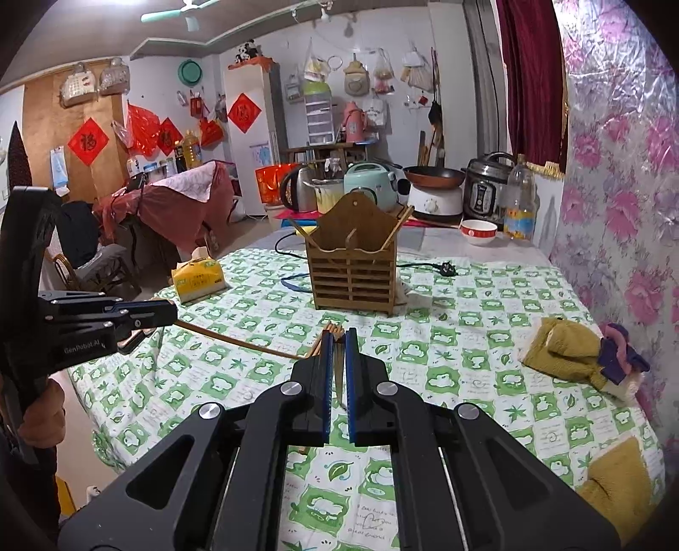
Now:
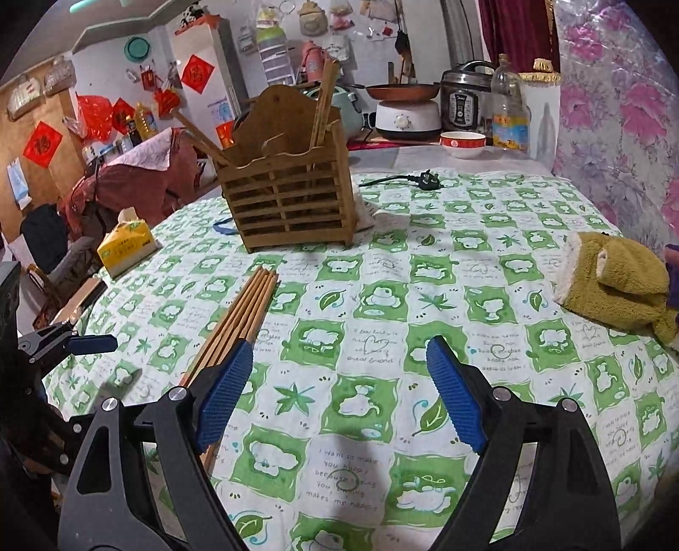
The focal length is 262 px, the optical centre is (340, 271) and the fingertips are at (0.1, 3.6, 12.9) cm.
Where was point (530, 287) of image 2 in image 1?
[503, 351]
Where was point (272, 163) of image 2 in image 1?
[350, 254]
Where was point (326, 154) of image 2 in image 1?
[388, 256]
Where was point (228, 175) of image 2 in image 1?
[314, 254]
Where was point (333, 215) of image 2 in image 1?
[384, 294]
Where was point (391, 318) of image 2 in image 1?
[418, 362]
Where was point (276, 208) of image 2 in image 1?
[346, 284]
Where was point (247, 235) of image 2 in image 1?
[318, 297]
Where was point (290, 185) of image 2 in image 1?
[358, 270]
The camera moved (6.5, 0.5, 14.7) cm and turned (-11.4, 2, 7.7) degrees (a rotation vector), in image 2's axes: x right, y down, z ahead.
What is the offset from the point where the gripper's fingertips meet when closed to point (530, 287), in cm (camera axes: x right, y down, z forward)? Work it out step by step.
In image 1: (503, 351)
Lens distortion: too large to triangulate
Depth ≈ 18.9 cm
Right of the camera ≈ 17.0 cm
Down from the camera ≈ 1.5 cm
Offset = (right, down, depth) - fingertips = (17.0, 1.5, 18.9) - (0.1, 3.6, 12.9) = (16.9, -2.1, 6.0) cm
Between the fingers? no
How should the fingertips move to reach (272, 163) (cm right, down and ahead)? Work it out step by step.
In image 1: (350, 254)
Lens distortion: too large to triangulate
Depth ≈ 25.2 cm
Right of the camera ≈ -7.1 cm
Down from the camera ≈ -11.3 cm
Offset = (right, down, depth) - fingertips = (-7.1, -11.3, 25.2) - (0.1, 3.6, 12.9) = (-7.2, -14.9, 12.3) cm
Between the fingers? no
